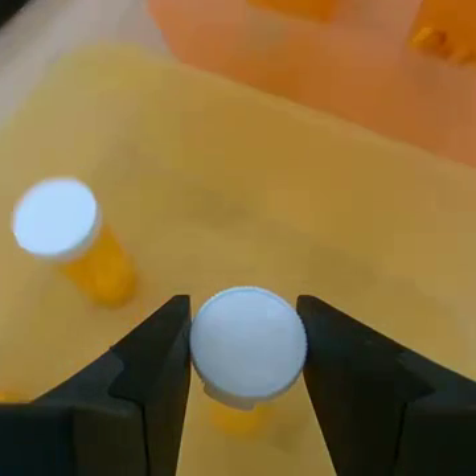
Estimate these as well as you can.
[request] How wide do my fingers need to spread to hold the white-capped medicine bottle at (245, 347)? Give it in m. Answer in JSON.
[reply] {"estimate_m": 0.024}
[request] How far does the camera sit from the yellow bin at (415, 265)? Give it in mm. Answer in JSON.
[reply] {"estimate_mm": 178}
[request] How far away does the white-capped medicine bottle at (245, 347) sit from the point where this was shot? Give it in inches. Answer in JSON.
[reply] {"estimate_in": 3.7}
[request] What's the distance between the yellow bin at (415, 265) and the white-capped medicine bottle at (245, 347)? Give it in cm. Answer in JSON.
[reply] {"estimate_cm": 11.7}
